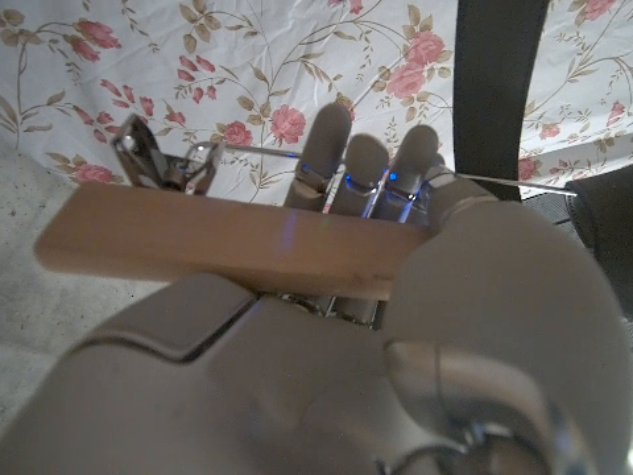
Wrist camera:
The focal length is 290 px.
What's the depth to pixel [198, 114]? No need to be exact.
490 mm

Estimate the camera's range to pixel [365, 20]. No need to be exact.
405 mm

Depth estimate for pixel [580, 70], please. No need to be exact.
455 mm

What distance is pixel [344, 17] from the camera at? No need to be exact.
403 mm

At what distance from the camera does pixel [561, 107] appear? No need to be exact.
495 mm

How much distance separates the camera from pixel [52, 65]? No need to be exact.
435 mm

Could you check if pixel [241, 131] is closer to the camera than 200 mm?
no

